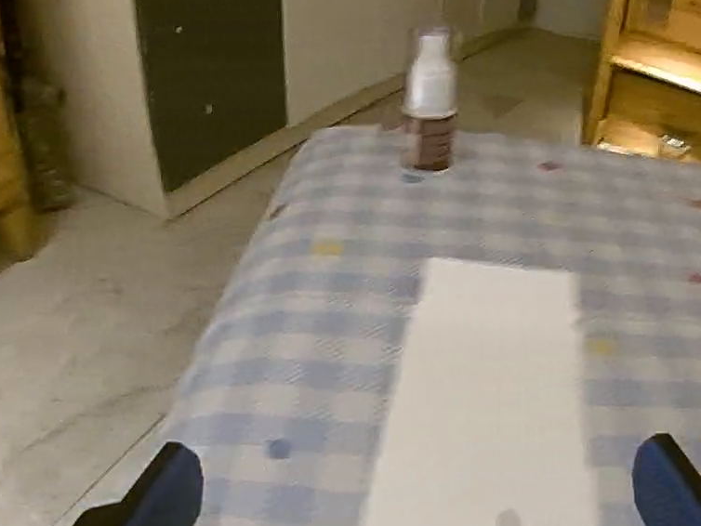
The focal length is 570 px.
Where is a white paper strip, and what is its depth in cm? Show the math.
Location: (481, 441)
Edge pixels: (378, 445), (587, 444)
Apparent span = sqrt((587 - 378)**2 + (445 - 444)**2) = 209 px
Real span ~ 7.9 cm
Distance = focal length * real span / apparent span = 570 * 7.9 / 209 = 21.5 cm
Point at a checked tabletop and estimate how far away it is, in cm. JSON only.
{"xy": [697, 246], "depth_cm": 32.1}
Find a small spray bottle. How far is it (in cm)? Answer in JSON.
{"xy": [429, 107], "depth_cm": 33.8}
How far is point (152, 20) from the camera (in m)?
0.829
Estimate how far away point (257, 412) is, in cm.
21.2
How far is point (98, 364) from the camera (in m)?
0.780
